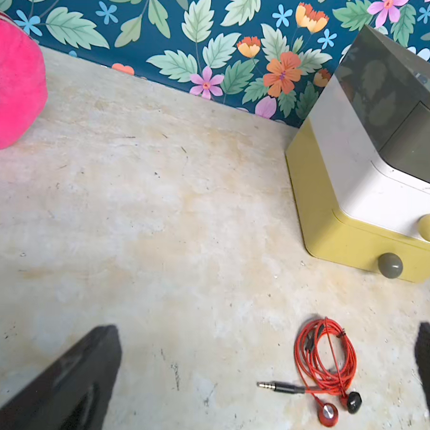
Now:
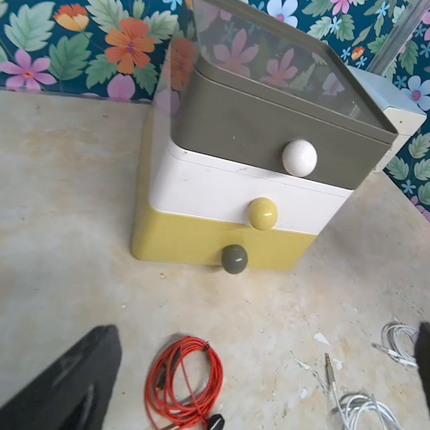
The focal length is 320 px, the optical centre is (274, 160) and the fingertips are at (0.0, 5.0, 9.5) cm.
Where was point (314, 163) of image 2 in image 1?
out of view
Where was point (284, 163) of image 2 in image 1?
out of view
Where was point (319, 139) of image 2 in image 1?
out of view
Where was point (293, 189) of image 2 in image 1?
out of view
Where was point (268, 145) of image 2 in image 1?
out of view
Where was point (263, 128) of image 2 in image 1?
out of view
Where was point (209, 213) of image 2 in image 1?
[383, 223]
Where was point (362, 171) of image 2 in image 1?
out of view
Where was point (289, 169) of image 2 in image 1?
out of view
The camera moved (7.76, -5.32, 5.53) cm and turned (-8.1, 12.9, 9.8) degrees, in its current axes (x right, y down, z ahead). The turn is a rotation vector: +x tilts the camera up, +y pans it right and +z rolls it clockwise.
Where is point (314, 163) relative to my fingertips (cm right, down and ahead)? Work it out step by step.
Same point in image 1: out of view, so can't triangulate
Estimated depth: about 26.2 cm
Right of the camera = (x - centre x) * depth / focal length = (314 - 274) * 26.2 / 320 = 3.3 cm
Down from the camera = (y - centre y) * depth / focal length = (163 - 160) * 26.2 / 320 = 0.2 cm
From the fingertips = (right, down, depth) - fingertips = (3.3, 0.2, 26.2) - (0.0, 5.0, 9.5) = (3.3, -4.8, 16.7) cm
Between the fingers? no
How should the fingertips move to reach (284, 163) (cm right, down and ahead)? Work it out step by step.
Same point in image 1: out of view, so can't triangulate
Estimated depth: about 27.1 cm
Right of the camera = (x - centre x) * depth / focal length = (284 - 274) * 27.1 / 320 = 0.8 cm
Down from the camera = (y - centre y) * depth / focal length = (163 - 160) * 27.1 / 320 = 0.3 cm
From the fingertips = (right, down, depth) - fingertips = (0.8, 0.3, 27.1) - (0.0, 5.0, 9.5) = (0.8, -4.7, 17.6) cm
Between the fingers? no
